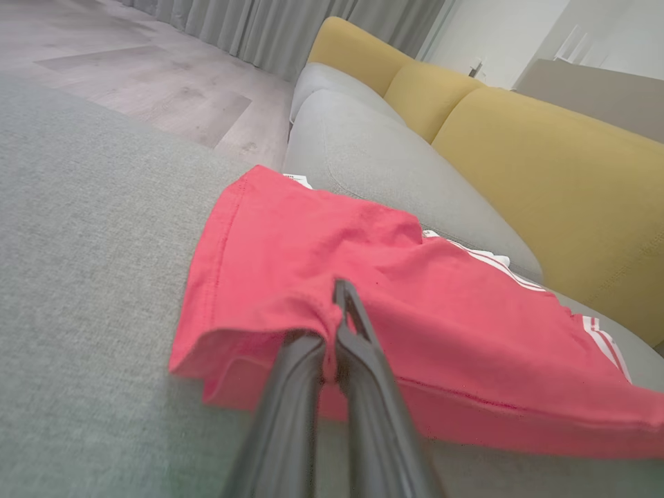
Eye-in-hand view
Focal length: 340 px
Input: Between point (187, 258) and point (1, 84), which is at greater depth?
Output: point (1, 84)
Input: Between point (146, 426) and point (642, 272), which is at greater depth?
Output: point (642, 272)
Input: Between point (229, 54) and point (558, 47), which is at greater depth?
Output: point (229, 54)
